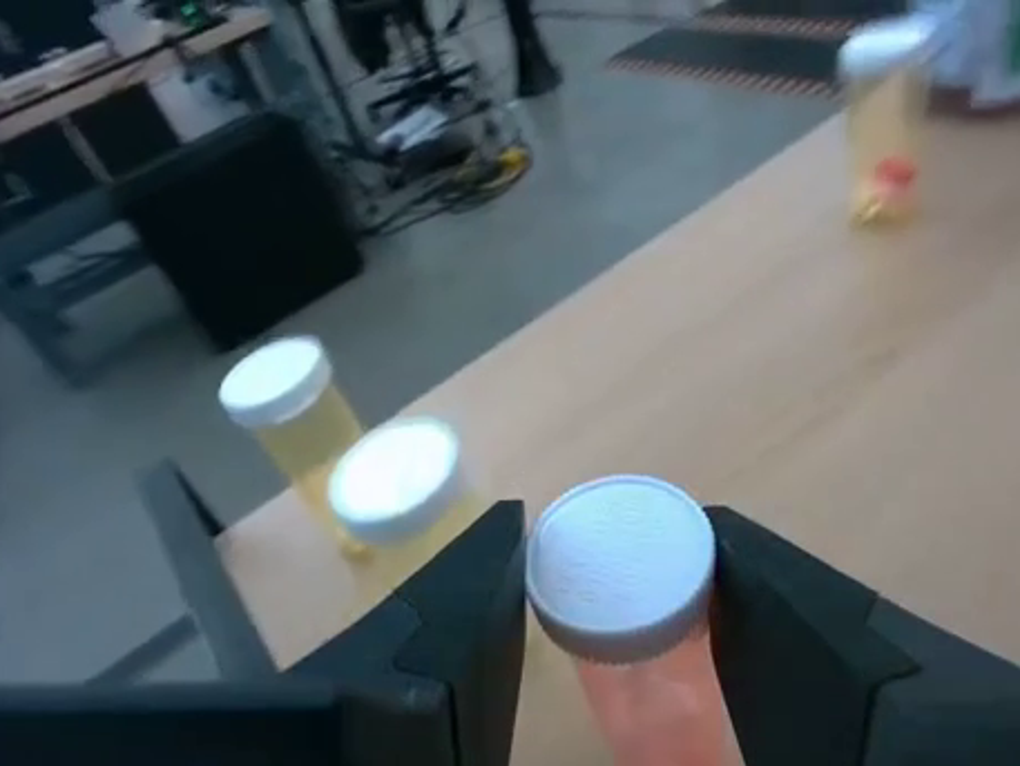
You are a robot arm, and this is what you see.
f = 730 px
<question>Starting a slow upward pan at the bottom of the picture, which would a viewer see before the other: the pink bottle located at [623, 539] or the white-capped yellow bottle located at [887, 48]?</question>
<answer>The pink bottle.</answer>
<question>If they were exactly equal in size, which would fill less of the frame: the cap located at [396, 479] or the white-capped yellow bottle located at [887, 48]?</question>
<answer>The white-capped yellow bottle.</answer>
<question>Would pushing the white-capped yellow bottle located at [887, 48] to the right, as seen from the camera, move it toward the cap located at [396, 479]?</question>
<answer>No.</answer>
<question>If a push sent the pink bottle located at [623, 539] sliding toward the cap located at [396, 479], which direction would it head from the camera's viewpoint, right or left?</question>
<answer>Left.</answer>
<question>If the white-capped yellow bottle located at [887, 48] got shoved toward the pink bottle located at [623, 539], would it move to the right from the camera's view?</question>
<answer>No.</answer>
<question>Under the rule 'ignore the pink bottle located at [623, 539] unless it is the nearer of it and the white-capped yellow bottle located at [887, 48] to the lens', is the pink bottle located at [623, 539] ignored?</question>
<answer>No.</answer>
